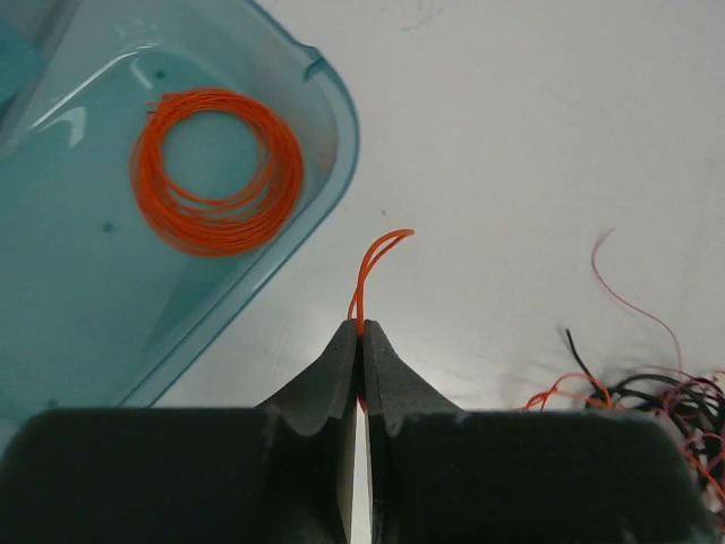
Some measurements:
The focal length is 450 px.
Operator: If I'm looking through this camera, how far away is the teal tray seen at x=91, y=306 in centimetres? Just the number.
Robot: 33.0
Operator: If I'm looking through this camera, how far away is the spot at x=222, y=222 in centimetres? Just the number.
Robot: 34.9
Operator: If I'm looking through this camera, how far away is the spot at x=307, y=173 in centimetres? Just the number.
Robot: 36.8
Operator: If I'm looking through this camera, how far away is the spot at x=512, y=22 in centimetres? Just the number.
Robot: 42.5
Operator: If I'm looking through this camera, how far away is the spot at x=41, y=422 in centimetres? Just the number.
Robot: 3.3
